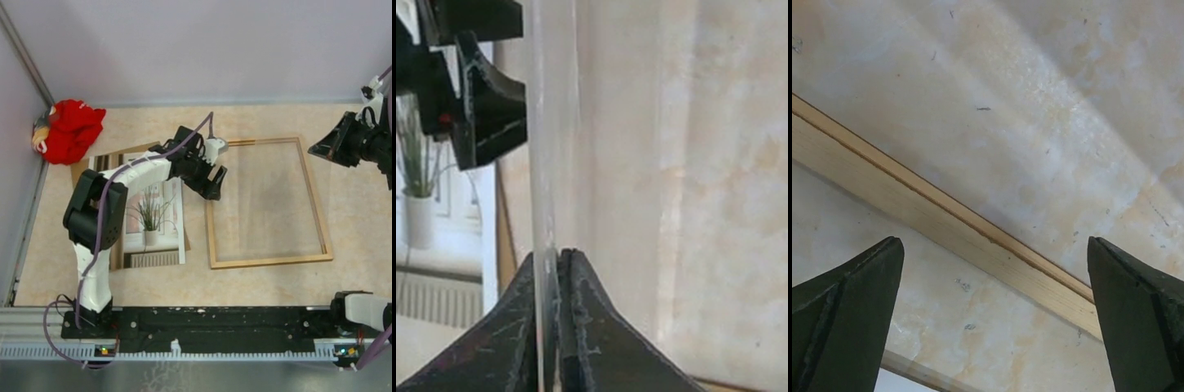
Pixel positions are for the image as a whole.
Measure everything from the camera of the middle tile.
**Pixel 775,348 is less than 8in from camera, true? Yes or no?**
no

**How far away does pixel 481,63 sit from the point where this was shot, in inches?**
14.6in

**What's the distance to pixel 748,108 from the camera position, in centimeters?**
44.9cm

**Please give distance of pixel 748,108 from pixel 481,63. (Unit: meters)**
0.176m

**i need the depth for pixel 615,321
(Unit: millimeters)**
103mm

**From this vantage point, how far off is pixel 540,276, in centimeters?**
12.1cm

